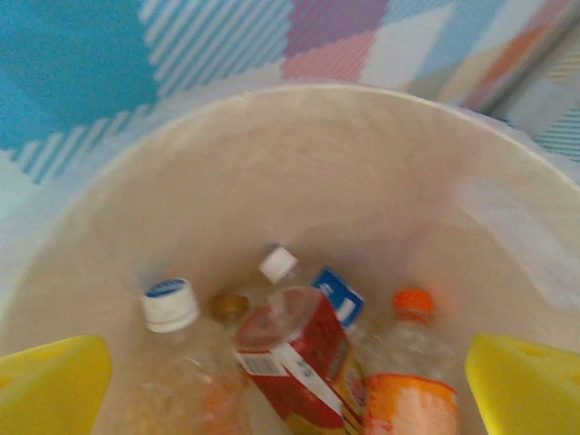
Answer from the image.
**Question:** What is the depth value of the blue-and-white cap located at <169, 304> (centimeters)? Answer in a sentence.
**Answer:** Looking through the camera, the blue-and-white cap located at <169, 304> is about 20.7 cm away.

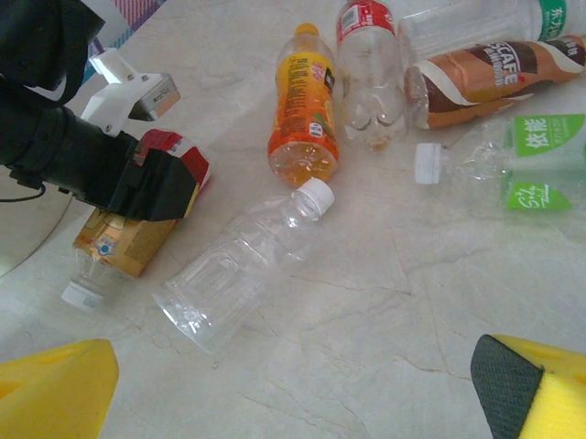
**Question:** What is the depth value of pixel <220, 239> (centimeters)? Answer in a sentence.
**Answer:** Looking through the camera, pixel <220, 239> is about 26.9 cm away.

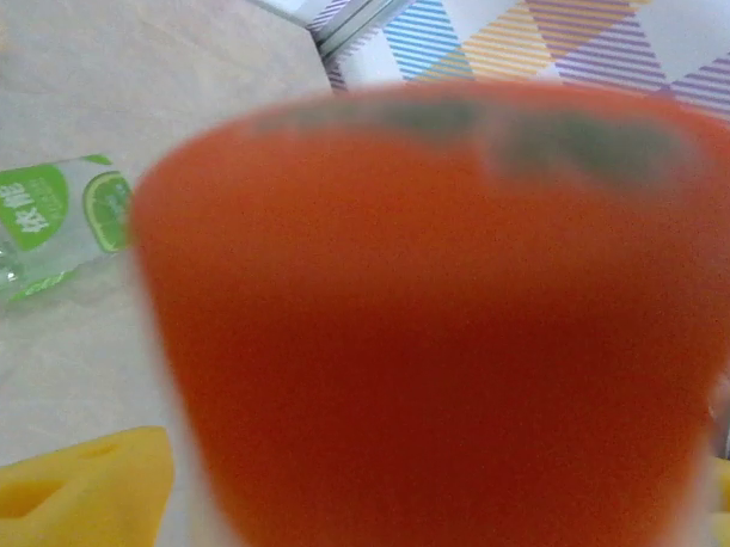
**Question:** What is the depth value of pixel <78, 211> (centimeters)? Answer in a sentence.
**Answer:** Looking through the camera, pixel <78, 211> is about 24.1 cm away.

